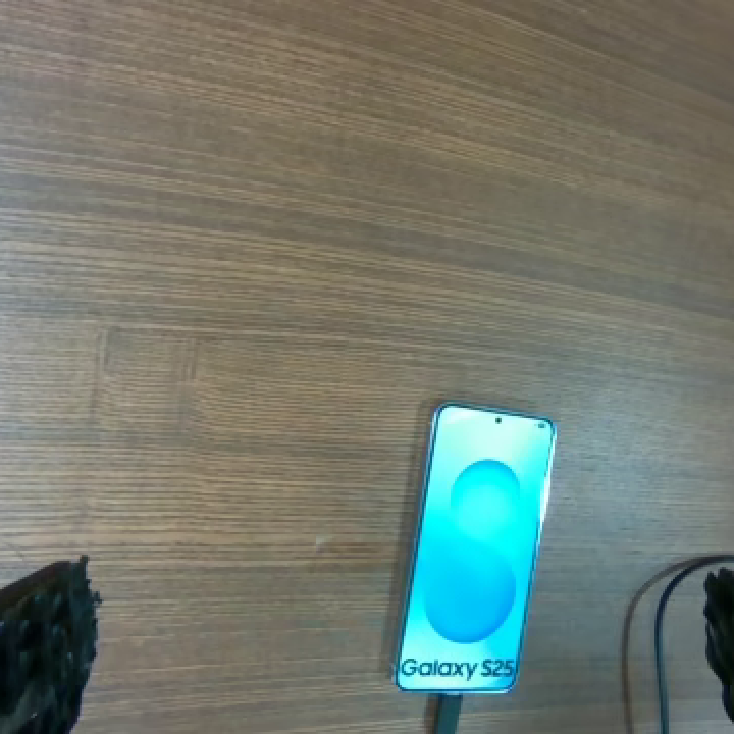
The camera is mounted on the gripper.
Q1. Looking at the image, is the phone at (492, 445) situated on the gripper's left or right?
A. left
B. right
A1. B

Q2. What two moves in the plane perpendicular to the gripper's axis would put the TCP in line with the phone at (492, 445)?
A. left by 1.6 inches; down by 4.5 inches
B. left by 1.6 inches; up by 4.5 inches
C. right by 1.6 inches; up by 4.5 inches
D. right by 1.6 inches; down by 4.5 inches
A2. D

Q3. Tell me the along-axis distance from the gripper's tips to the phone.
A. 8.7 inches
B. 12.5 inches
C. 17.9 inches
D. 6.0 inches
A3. A

